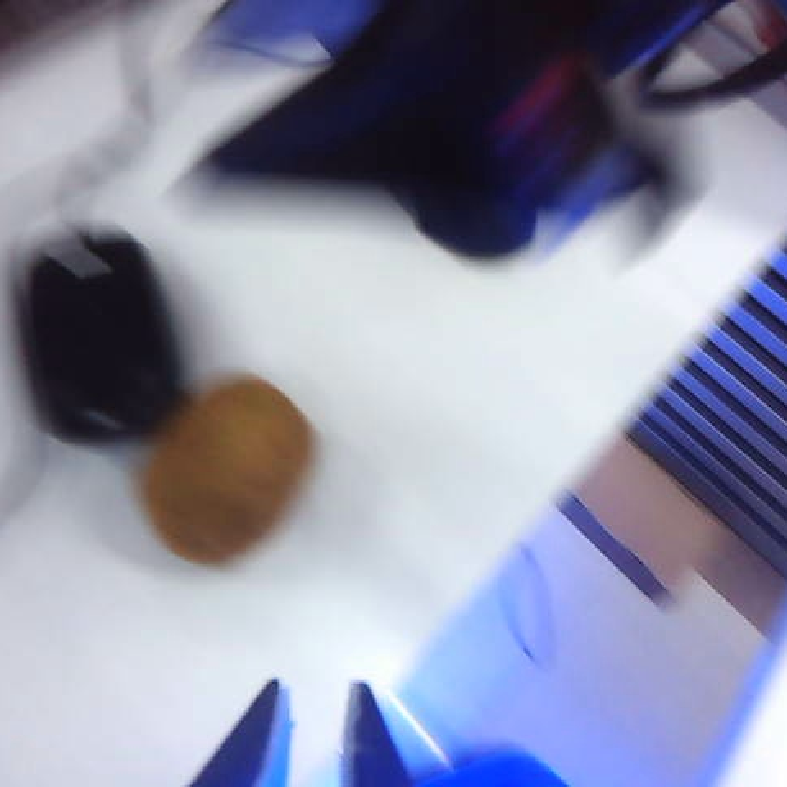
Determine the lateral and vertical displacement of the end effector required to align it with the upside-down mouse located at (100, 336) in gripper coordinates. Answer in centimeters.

left 10.1 and down 3.7

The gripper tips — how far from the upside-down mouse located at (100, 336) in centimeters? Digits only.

21.7

